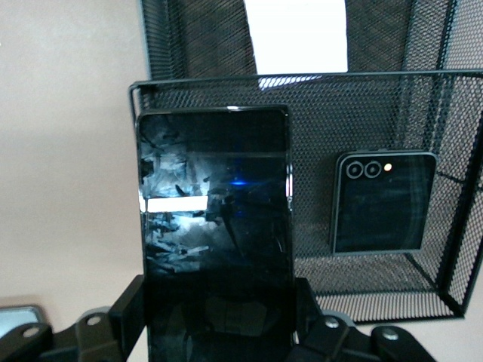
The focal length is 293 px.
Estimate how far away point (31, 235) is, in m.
0.38
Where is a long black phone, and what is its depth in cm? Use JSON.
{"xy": [215, 227], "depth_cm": 13.6}
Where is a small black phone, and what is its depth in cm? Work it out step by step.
Pixel: (384, 202)
Edge pixels: (334, 202), (429, 202)
Apparent size = 429 − 334 = 95 px
Physical size ≈ 7.3 cm
Depth = focal length × physical size / apparent size = 293 × 7.3 / 95 = 22.5 cm
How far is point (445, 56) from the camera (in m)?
0.30
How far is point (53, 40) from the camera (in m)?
0.30
